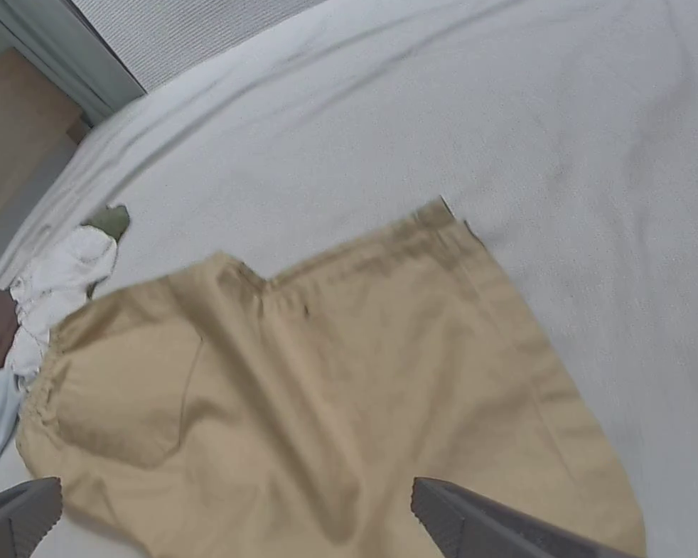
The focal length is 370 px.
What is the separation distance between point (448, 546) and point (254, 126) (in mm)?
551

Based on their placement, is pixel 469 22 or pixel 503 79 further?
pixel 469 22

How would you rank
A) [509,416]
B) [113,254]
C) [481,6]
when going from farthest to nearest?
[481,6] → [113,254] → [509,416]

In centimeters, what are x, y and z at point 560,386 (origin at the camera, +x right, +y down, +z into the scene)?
(11.7, 5.5, 19.2)

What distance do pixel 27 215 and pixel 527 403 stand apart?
1.33 metres

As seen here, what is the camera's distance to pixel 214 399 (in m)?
0.24

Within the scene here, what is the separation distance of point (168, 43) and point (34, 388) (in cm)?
126.2

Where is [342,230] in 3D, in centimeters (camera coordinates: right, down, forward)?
(-0.5, -4.1, 32.2)

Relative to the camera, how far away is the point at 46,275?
1.334 feet

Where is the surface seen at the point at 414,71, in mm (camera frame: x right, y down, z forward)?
(94, -259, 449)

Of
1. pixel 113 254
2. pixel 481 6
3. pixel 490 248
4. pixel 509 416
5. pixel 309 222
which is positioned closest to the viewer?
pixel 509 416

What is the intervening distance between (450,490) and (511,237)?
0.679ft

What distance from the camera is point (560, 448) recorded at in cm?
17.4

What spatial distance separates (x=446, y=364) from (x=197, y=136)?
0.57 meters

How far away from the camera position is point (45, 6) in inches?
30.02

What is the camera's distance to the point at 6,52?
0.81 metres

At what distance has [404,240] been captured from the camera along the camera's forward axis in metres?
0.28

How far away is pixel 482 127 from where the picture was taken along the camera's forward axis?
1.121 feet

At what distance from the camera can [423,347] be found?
23.6cm

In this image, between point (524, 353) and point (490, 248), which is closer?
point (524, 353)

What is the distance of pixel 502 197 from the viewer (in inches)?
11.10

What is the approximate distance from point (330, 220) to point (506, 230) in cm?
14.9
